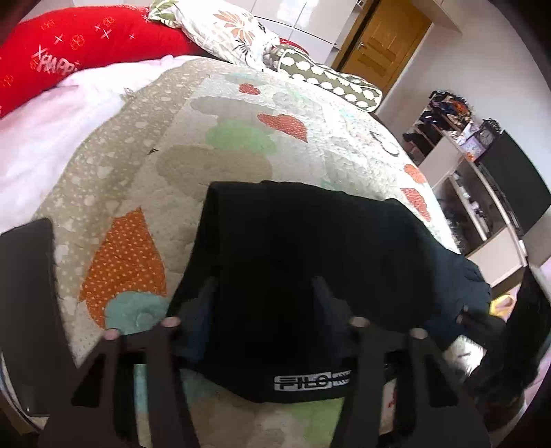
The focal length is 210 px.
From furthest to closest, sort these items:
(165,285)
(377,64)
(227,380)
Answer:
(377,64), (165,285), (227,380)

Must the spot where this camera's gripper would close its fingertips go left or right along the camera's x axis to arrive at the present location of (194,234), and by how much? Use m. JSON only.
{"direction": "left", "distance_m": 0.057}

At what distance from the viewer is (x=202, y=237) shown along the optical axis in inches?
5.34

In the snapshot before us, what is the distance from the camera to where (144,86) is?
0.904ft

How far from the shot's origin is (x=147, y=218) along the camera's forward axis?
0.157 m

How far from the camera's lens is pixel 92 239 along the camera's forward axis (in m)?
0.128

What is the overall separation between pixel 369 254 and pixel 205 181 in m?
0.172

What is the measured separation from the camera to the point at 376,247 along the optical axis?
186 millimetres

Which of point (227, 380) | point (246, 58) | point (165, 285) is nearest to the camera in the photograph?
point (227, 380)

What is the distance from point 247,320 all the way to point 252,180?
0.149m

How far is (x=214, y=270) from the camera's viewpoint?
120mm

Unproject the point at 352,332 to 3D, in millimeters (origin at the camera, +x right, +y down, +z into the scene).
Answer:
(32, 40, 67)

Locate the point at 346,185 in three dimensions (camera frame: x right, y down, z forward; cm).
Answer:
(11.5, -5.7, 28.2)

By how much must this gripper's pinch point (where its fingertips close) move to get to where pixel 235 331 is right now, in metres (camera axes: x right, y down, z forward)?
(-0.017, 0.026, -0.019)

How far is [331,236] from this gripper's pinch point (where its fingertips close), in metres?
0.070

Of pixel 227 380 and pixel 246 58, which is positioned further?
pixel 246 58

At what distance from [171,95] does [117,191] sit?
227mm

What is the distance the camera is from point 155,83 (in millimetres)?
288

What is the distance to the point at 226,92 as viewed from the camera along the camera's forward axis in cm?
33.9

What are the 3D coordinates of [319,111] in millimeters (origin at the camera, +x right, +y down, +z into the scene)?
(123, -259, 420)

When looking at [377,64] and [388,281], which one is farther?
[377,64]

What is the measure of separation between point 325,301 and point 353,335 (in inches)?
0.97

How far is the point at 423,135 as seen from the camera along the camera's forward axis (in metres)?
1.590

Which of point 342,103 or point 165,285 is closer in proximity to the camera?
point 165,285

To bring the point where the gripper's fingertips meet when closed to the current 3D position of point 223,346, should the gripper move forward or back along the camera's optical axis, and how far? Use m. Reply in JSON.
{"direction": "back", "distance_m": 0.022}

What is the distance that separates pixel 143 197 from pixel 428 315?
31.0 centimetres

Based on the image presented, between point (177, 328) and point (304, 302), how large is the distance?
8.4 cm
